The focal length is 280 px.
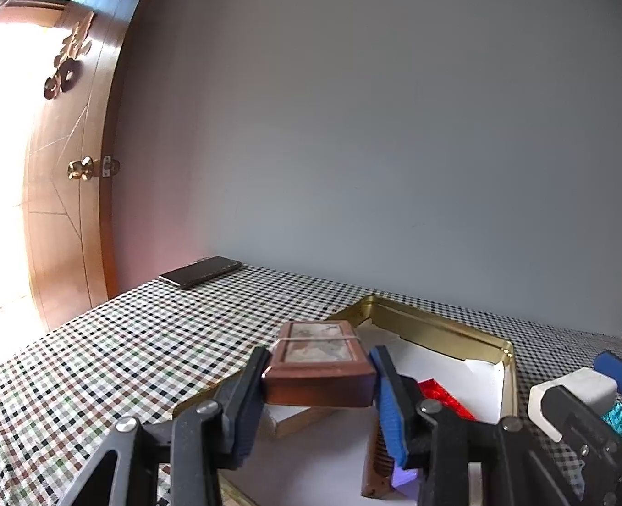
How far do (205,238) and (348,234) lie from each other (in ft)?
1.075

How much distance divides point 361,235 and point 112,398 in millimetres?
460

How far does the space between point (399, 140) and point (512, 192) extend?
231 millimetres

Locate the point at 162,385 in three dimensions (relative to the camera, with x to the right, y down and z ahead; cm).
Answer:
(-13.6, 11.5, 20.7)

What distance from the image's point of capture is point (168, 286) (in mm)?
413

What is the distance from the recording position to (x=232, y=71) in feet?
1.701

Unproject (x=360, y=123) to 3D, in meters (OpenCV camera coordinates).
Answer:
(0.089, -0.241, 0.472)

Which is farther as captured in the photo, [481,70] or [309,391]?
[481,70]

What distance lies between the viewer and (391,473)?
0.418ft

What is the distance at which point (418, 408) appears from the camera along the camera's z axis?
0.070m

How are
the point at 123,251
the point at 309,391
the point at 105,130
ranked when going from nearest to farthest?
the point at 309,391 < the point at 105,130 < the point at 123,251

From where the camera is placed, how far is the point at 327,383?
90mm

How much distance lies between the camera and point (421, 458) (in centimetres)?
5.6

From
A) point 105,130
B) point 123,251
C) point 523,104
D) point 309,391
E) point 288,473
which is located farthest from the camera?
point 123,251

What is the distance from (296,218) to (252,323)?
10.27 inches

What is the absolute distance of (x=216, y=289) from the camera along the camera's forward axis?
1.405ft

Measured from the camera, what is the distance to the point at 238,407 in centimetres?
7.2

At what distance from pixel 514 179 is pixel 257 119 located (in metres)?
0.511

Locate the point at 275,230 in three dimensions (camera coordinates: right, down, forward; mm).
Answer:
(-71, -45, 562)

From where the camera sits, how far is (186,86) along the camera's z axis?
556 mm

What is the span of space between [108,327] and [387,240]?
0.467 metres

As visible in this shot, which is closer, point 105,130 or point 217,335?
point 217,335

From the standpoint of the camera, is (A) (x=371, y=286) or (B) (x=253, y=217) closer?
(A) (x=371, y=286)
